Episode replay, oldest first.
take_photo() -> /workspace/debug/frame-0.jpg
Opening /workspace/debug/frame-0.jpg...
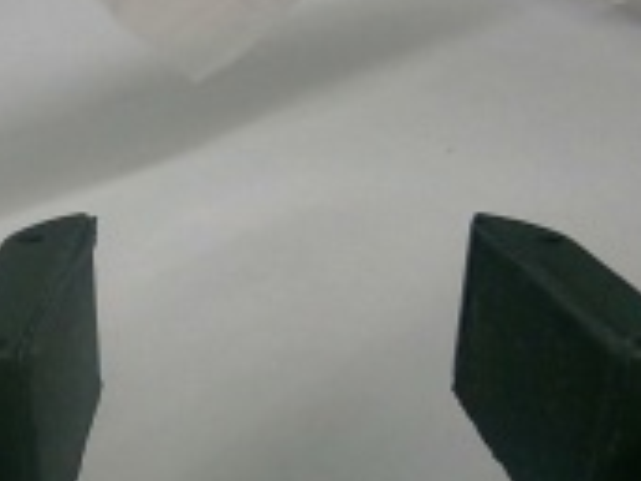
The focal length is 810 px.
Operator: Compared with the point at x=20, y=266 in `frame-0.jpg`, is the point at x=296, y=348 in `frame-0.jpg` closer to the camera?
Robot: no
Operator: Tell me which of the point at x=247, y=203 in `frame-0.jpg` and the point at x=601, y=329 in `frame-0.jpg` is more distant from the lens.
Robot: the point at x=247, y=203 in `frame-0.jpg`
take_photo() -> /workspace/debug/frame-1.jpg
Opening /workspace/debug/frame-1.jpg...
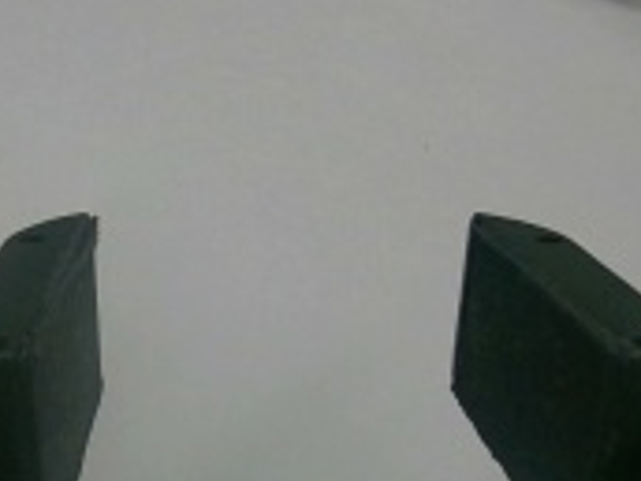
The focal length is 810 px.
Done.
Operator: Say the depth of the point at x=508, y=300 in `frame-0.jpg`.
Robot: 9.8 centimetres
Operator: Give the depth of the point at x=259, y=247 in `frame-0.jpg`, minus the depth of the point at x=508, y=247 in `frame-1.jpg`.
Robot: 12.7 centimetres
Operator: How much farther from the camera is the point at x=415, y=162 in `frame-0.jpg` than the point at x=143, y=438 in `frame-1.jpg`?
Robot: 11.5 centimetres
